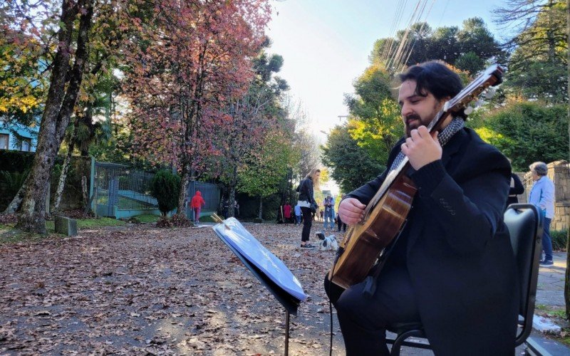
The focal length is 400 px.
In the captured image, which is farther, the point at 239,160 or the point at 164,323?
the point at 239,160

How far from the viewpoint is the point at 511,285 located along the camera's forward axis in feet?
5.13

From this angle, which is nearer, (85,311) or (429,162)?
(429,162)

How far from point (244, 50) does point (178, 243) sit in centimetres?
1097

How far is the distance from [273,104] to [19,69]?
25.9 metres

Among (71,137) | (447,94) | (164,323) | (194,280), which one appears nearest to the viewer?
(447,94)

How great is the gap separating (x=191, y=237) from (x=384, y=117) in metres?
16.3

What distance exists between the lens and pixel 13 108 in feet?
64.1

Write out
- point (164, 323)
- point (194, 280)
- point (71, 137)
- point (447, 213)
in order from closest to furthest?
point (447, 213) → point (164, 323) → point (194, 280) → point (71, 137)

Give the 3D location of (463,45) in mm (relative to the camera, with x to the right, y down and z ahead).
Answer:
(16358, -12178, 36656)

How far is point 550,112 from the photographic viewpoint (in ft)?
65.0

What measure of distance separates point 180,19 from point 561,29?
23.8 metres

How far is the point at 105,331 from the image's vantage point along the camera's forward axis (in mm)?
3785

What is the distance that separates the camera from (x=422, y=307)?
1.56 m

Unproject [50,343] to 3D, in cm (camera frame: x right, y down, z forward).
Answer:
(-200, 141, 341)

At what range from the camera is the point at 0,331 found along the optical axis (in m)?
3.62

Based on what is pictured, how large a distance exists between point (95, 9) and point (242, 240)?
12.9 metres

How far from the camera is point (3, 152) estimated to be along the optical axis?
19938 millimetres

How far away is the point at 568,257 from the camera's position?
3.57 meters

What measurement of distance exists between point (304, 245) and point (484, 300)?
9.75m

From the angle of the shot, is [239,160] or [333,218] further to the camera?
[239,160]

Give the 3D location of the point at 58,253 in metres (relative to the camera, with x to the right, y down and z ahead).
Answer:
(-4.92, 1.65, 8.70)

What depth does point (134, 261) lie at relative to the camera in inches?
314
